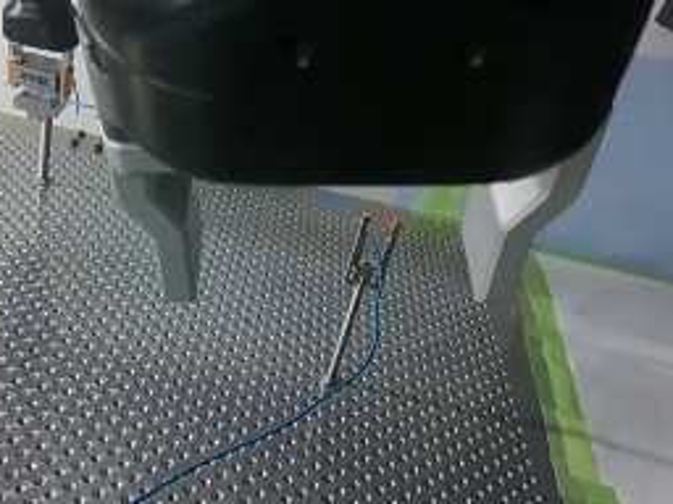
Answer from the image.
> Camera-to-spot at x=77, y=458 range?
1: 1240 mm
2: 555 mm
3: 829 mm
2: 555 mm
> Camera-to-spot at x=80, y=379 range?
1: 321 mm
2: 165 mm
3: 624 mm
3: 624 mm
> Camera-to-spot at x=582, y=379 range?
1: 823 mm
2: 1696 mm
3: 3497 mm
1: 823 mm
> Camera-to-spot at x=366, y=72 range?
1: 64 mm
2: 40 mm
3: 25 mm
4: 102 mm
4: 102 mm
